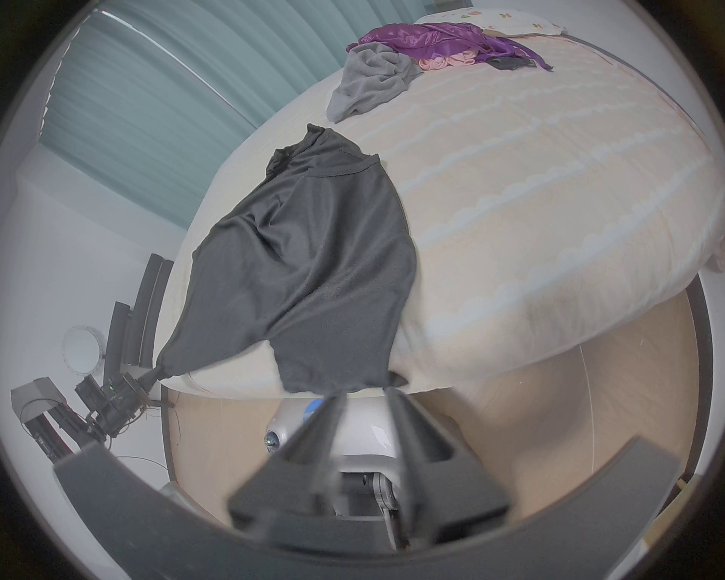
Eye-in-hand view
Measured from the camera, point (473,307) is 5.2 inches away.
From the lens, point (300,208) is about 10.5 inches away.
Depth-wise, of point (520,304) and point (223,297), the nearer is point (520,304).
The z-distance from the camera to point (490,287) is 5.1 inches.
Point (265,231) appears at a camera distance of 11.6 inches.
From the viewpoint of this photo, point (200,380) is 12.0 inches away.
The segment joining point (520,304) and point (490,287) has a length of 1.0 inches.
